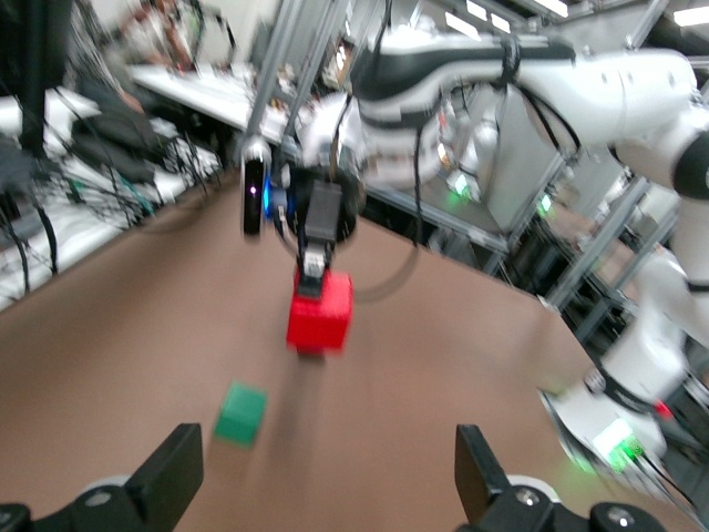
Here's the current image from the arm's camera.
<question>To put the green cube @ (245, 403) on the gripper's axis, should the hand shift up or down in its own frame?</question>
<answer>down</answer>
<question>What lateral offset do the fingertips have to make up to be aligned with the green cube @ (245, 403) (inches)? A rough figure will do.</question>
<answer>left by 5 inches</answer>
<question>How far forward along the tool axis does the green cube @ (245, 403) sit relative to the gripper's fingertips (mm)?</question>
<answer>360 millimeters</answer>
